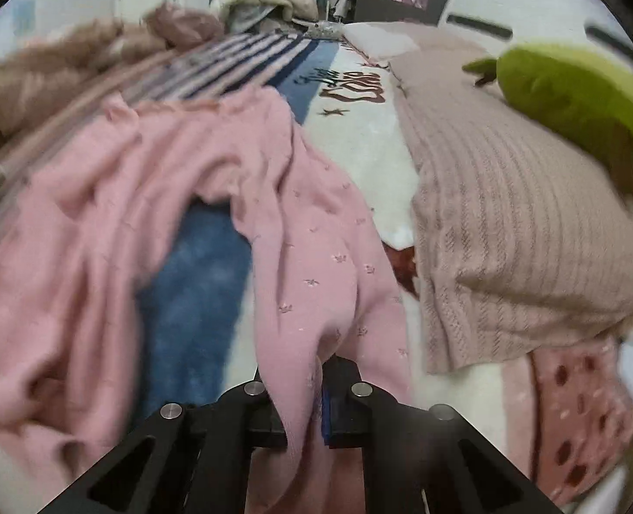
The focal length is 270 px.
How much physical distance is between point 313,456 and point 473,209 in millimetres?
161

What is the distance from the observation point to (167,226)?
164mm

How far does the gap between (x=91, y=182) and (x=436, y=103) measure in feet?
1.258

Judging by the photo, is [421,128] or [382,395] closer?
[382,395]

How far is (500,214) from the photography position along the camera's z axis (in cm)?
13.5

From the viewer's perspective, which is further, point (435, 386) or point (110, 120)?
point (110, 120)

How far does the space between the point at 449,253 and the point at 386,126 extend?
0.219 metres

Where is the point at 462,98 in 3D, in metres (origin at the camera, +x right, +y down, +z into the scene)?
(0.179, -0.193, 0.248)

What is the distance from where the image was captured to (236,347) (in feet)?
0.431

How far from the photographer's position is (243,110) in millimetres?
270

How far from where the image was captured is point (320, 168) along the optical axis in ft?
0.647

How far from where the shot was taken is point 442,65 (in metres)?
0.348

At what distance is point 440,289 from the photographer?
13.9 cm

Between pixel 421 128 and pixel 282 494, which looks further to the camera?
pixel 421 128

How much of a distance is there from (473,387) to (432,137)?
0.218 meters

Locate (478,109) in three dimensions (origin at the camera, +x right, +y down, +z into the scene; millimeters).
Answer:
(178, -162, 221)

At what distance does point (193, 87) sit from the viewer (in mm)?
379

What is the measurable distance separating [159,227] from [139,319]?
0.217 ft

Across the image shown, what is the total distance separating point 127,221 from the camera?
148 millimetres

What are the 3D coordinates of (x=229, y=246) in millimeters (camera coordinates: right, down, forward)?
(-57, -7, 170)

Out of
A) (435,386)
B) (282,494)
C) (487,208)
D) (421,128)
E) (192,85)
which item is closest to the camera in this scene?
(282,494)

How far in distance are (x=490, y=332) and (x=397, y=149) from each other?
0.687 ft

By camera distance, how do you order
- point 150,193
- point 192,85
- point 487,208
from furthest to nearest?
point 192,85
point 150,193
point 487,208
